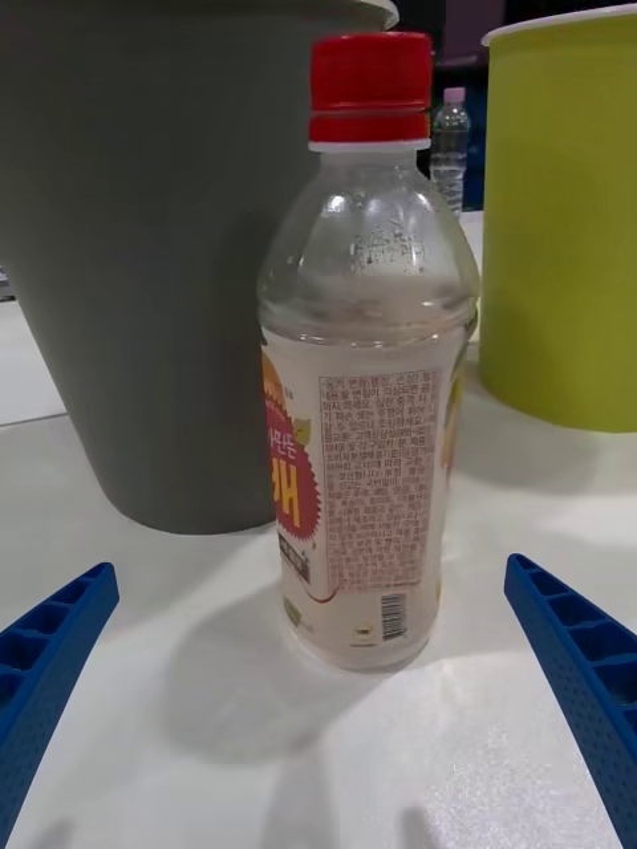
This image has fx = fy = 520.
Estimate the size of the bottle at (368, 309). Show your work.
Actual span ~ 20.4 cm
Edge pixels: (368, 35), (368, 667)
Apparent span = 667 - 35 = 632 px
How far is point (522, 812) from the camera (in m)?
0.164
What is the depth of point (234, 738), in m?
0.188
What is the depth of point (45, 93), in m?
0.161
